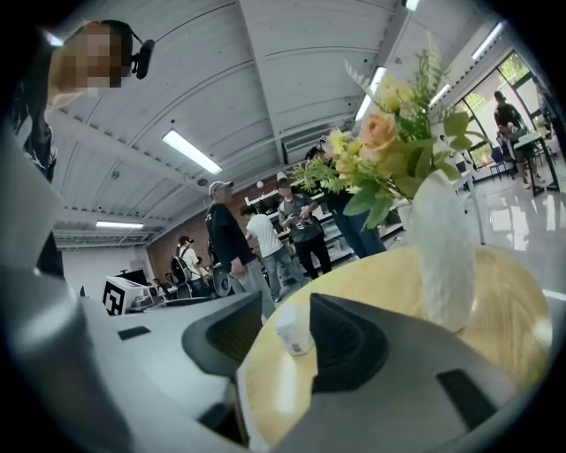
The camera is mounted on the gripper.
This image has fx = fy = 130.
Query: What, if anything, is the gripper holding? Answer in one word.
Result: Nothing
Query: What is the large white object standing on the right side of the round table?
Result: A vase of flowers
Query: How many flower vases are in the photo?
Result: There is one flower vase.
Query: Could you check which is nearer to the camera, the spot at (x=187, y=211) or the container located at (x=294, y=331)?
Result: The container located at (x=294, y=331).
